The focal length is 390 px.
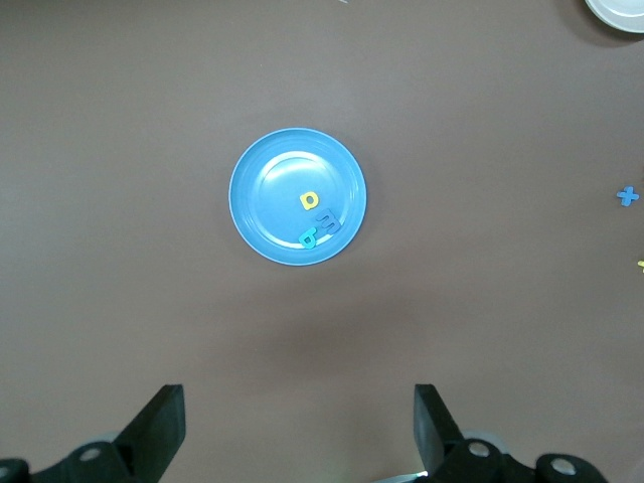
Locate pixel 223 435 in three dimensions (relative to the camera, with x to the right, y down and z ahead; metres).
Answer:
(-0.168, 0.314, 0.642)

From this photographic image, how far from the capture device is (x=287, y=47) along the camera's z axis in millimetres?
549

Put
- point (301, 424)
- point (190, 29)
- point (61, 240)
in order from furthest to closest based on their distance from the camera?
1. point (301, 424)
2. point (61, 240)
3. point (190, 29)

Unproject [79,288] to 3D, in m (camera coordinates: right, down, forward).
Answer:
(-0.379, 0.065, 0.598)

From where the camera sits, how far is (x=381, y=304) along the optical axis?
2.007 feet

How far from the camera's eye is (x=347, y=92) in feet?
1.840

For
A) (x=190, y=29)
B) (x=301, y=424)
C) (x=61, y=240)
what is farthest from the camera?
(x=301, y=424)

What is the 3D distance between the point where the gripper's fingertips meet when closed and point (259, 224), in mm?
432

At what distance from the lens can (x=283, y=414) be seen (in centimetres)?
63.9

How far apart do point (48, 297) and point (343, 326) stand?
460 millimetres

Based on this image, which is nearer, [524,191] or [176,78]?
[176,78]

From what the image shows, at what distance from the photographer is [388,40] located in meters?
0.551

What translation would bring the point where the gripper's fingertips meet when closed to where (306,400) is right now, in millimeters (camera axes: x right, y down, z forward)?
(-20, 191, 471)

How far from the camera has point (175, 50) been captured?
54.6cm

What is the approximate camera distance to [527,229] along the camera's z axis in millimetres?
600

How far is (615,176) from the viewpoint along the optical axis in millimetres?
591

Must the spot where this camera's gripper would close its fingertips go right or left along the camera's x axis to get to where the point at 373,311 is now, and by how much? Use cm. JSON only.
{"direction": "right", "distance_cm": 8.7}

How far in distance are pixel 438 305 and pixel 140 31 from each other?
0.593 m

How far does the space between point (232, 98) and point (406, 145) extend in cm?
26.0

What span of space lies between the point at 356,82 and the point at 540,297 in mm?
440

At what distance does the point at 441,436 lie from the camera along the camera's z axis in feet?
0.376

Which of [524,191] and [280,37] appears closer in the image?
[280,37]

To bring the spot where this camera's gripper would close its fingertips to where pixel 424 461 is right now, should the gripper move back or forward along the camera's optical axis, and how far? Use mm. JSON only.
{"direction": "back", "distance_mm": 33}

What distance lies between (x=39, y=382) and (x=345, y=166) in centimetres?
59.5

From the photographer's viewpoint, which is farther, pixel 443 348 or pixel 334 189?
pixel 443 348

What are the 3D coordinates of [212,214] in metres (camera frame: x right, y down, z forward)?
(-0.168, -0.047, 0.584)

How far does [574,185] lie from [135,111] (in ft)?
2.174
